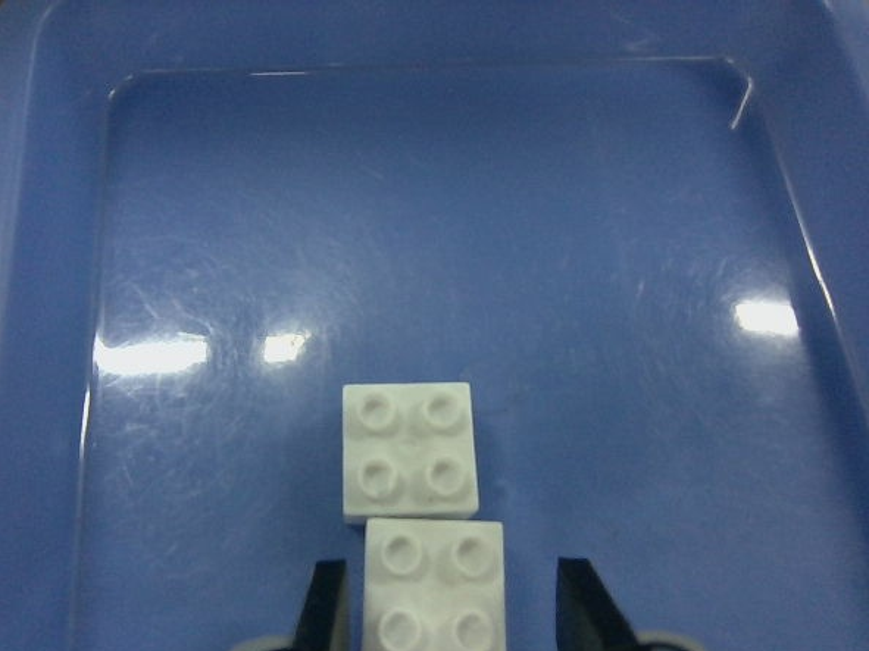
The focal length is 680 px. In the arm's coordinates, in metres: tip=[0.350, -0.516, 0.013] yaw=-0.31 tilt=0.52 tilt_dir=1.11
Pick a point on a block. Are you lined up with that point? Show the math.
Block: pixel (433, 595)
Going straight down, the gripper lands at: (451, 598)
Gap right in the picture: about -0.005 m
Gap up in the picture: about 0.000 m
Picture right, in the arm's axes = (cos(yaw), sin(yaw)) = (cos(-0.31), sin(-0.31)) = (0.952, -0.305)
Picture up, in the arm's axes = (-sin(yaw), cos(yaw)) = (0.305, 0.952)
Move = gap right * picture right + gap up * picture up = -0.005 * (0.952, -0.305) + 0.000 * (0.305, 0.952) = (-0.005, 0.002) m
Target = tip + move = (0.350, -0.516) + (-0.005, 0.002) = (0.345, -0.514) m
Distance to move = sqrt((-0.005)^2 + 0.002^2) = 0.005 m
Lined up (within 0.02 m)? 0.005 < 0.02, so yes
